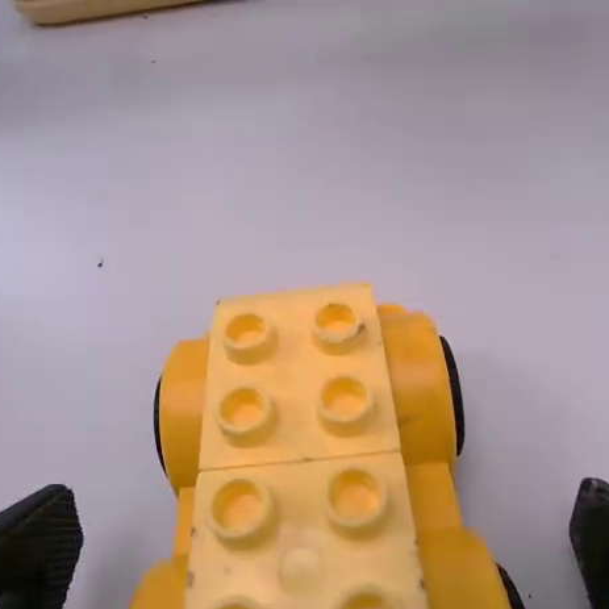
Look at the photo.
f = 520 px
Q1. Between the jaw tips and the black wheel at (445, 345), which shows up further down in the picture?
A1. The jaw tips are further down in the picture.

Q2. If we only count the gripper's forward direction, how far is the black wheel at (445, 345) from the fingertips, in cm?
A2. 2.3 cm ahead.

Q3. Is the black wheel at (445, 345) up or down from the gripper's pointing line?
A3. Move the gripper up.

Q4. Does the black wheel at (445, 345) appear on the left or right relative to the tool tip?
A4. From what I can see, right.

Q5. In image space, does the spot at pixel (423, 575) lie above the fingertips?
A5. No.

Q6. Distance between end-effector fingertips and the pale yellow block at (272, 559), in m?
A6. That's about 0.027 m.

